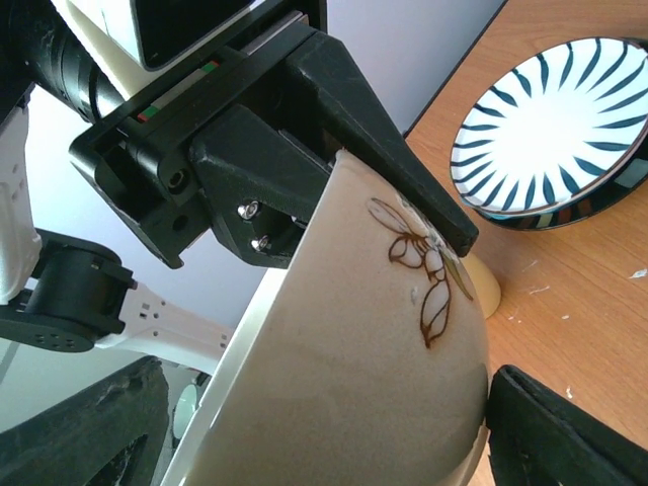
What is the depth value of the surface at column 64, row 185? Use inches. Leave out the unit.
24.2

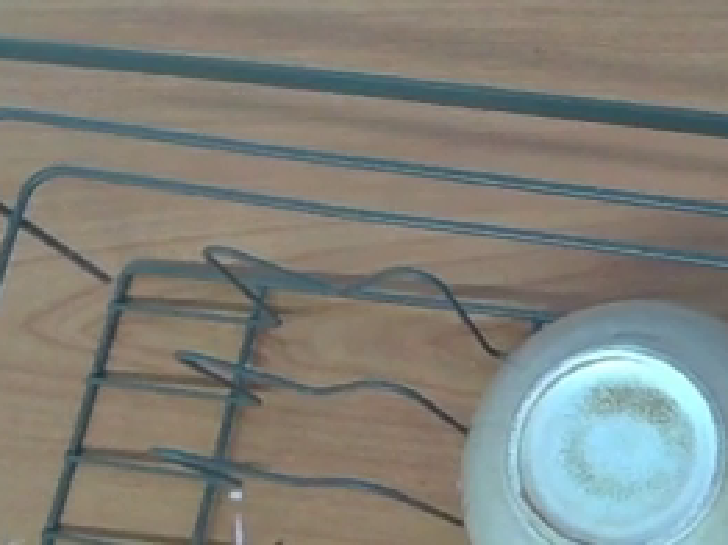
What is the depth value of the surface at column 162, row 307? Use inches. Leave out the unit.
17.3

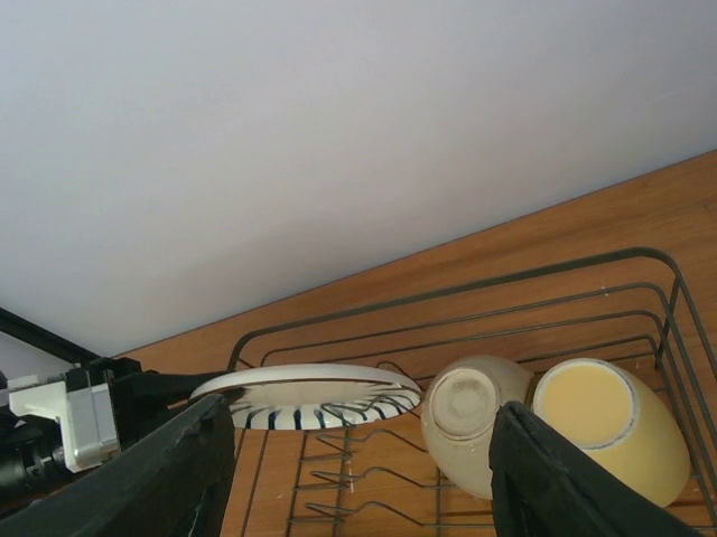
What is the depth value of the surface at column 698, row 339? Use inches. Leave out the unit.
13.8

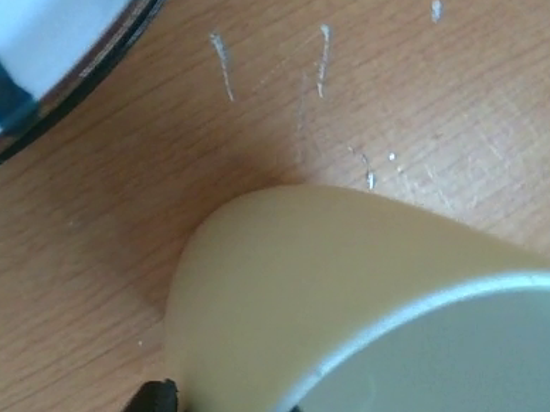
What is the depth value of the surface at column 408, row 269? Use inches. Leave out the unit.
2.9

